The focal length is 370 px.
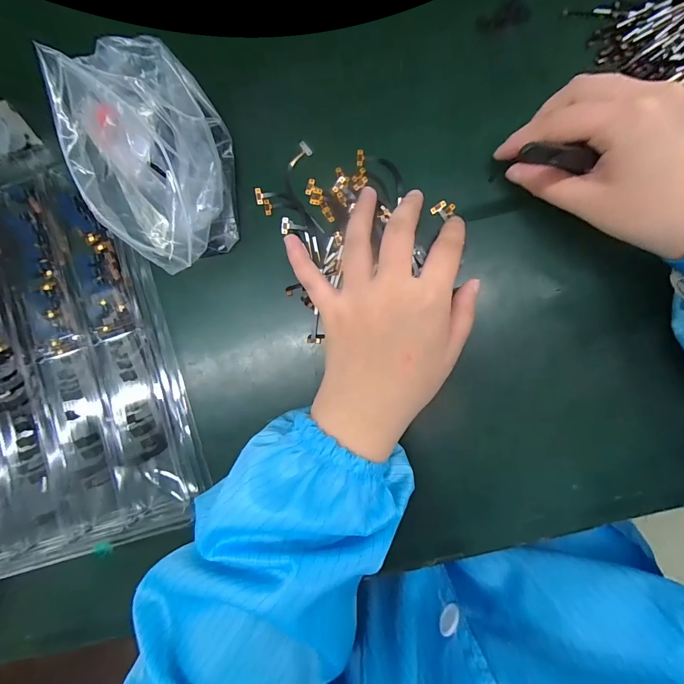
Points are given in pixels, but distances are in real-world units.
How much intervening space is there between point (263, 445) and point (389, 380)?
0.254 feet

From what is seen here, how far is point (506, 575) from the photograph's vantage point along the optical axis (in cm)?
25.3

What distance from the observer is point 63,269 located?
26.0 cm

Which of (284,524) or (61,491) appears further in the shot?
(61,491)

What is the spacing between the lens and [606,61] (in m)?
0.245

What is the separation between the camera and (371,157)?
25.6cm

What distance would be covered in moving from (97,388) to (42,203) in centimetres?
13.8

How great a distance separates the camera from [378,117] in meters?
0.259

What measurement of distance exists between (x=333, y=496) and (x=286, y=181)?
8.11 inches

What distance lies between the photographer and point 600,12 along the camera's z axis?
0.246m

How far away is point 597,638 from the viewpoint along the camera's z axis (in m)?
0.203

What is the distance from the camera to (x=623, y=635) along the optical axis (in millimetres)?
197

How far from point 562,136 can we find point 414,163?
8.8cm

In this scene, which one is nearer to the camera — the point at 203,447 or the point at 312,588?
the point at 312,588

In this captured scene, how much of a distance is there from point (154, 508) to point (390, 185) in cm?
27.4

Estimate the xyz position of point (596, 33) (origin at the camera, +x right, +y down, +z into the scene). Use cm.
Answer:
(17.0, -20.6, 24.7)

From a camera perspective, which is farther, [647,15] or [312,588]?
[647,15]

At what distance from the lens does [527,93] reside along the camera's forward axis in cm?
24.7

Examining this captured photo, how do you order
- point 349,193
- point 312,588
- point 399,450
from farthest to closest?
1. point 349,193
2. point 399,450
3. point 312,588

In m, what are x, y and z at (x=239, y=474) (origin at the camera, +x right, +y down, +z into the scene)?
(-0.054, 0.069, 0.194)

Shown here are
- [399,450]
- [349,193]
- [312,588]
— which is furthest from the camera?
[349,193]

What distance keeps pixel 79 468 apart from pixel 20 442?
50 mm

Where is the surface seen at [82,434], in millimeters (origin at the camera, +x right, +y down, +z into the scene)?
(-180, 64, 258)
